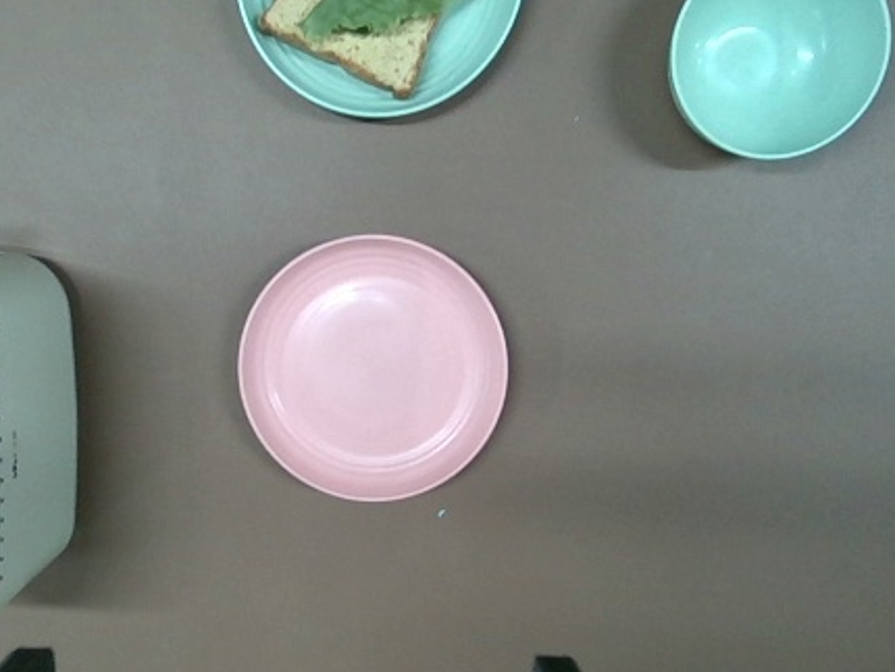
**is the flat round pastel pink plate thinner than 10 cm across
(Y/N)**
N

**At what distance from the camera does the flat round pastel pink plate appear in cm?**
62 cm

